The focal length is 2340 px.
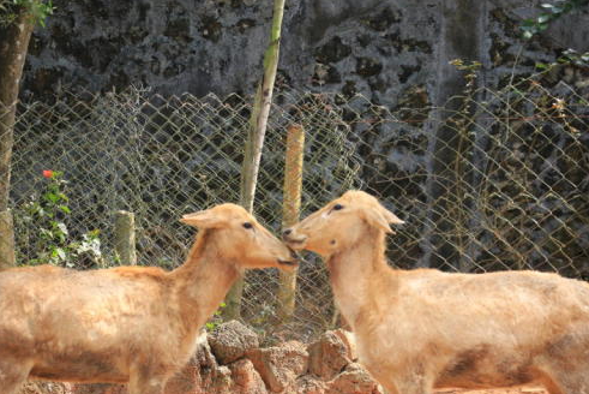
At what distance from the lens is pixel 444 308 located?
13799 mm

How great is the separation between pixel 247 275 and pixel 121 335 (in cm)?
507

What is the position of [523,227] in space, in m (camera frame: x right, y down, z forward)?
(2.09, 0.28, 21.35)

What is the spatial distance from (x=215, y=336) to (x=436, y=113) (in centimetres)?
531

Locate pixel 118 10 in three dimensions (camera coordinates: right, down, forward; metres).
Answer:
(-1.68, -1.77, 22.25)

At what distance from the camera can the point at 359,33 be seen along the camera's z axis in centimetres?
2201

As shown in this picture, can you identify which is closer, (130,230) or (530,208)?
(130,230)

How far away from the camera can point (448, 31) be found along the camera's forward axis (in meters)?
22.0

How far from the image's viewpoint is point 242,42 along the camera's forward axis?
72.7ft

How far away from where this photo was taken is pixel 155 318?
14.0 m

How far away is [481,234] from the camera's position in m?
20.8

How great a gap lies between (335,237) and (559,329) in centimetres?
161

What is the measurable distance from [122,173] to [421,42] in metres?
4.75

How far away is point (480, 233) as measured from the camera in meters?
20.6

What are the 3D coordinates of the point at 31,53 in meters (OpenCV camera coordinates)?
(-2.49, -1.36, 22.20)

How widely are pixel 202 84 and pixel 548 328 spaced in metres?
8.82

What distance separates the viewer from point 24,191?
65.0ft

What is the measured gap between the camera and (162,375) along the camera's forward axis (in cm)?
1388

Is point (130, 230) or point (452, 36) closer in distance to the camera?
point (130, 230)

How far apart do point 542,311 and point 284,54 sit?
8789mm
